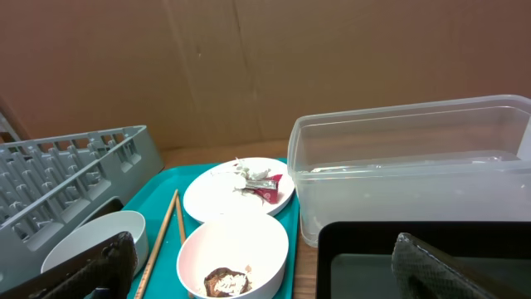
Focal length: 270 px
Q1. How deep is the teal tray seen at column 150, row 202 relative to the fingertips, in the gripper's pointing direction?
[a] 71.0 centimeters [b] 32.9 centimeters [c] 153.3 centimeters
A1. b

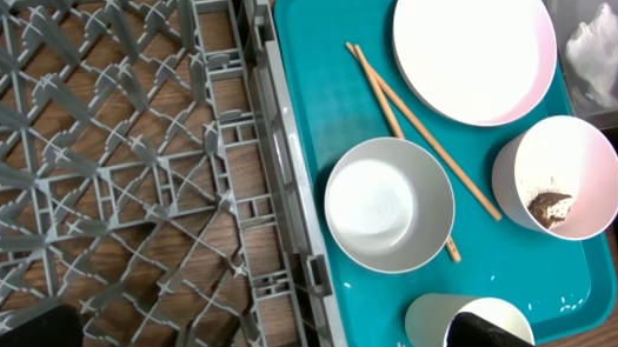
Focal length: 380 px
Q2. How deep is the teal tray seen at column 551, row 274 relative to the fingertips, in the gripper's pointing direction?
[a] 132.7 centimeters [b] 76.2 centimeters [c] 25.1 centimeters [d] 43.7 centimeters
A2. c

